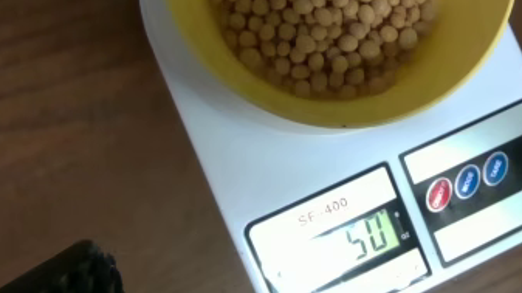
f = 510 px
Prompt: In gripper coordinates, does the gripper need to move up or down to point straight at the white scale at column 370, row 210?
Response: Down.

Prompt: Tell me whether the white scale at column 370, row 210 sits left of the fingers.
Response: Nope.

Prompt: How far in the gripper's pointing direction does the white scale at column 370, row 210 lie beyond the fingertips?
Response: Approximately 4.1 in.

